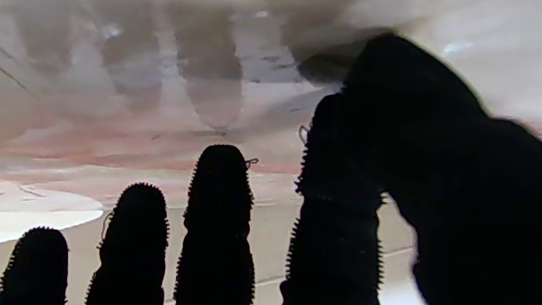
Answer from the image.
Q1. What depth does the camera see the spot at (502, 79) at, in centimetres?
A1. 13.2

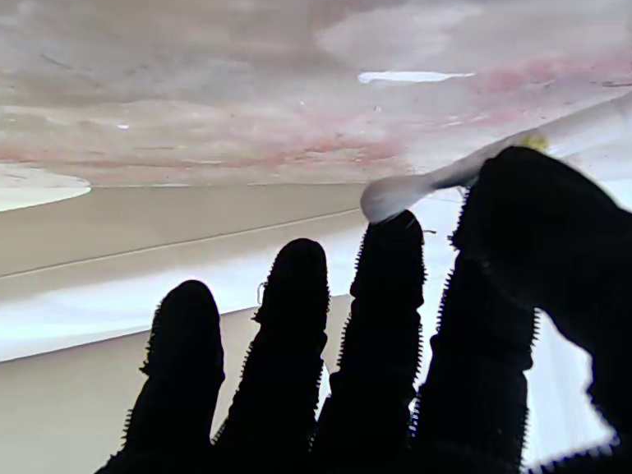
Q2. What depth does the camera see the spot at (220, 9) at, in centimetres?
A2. 11.1

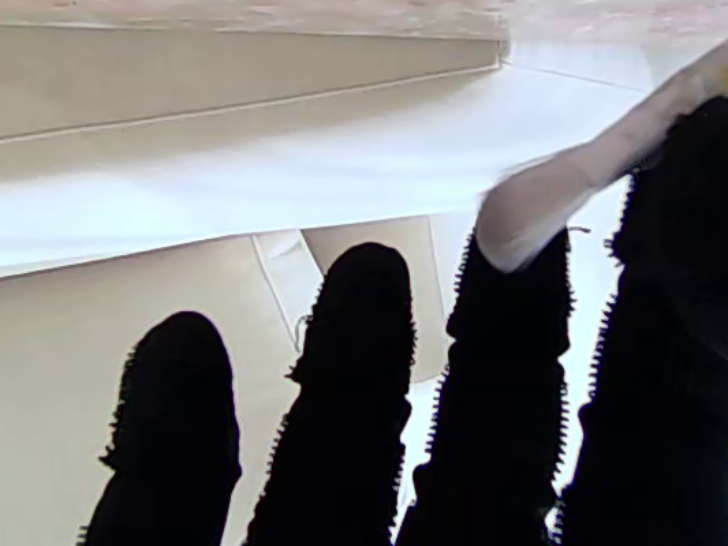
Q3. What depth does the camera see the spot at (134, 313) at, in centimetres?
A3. 48.5

